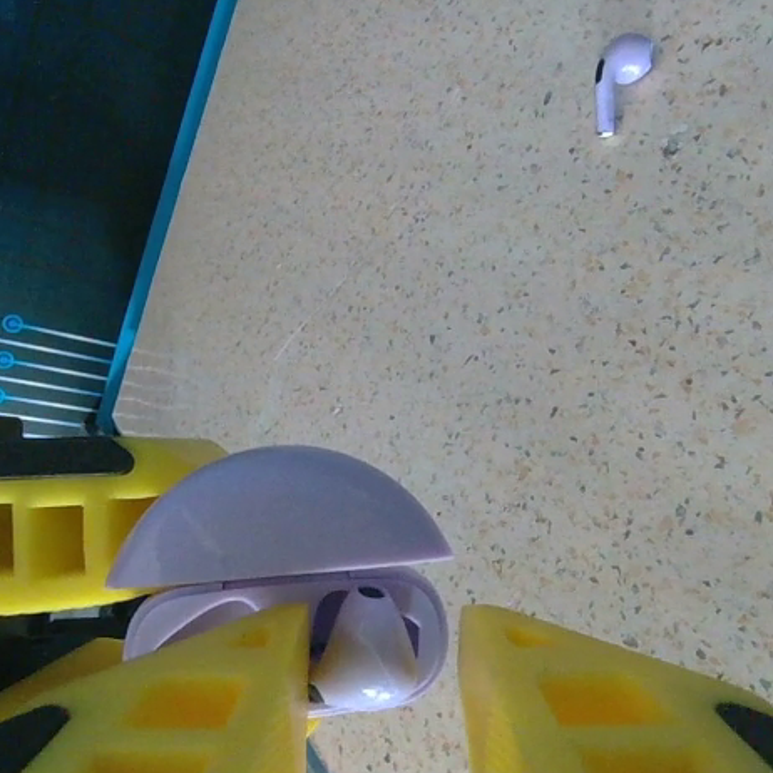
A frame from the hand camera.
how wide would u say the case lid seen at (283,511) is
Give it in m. Close to 0.017 metres.
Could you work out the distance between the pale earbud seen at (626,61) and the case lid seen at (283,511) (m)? Just about 0.206 metres.
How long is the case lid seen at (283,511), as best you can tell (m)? Estimated 0.037 metres.
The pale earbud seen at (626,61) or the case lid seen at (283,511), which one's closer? the case lid
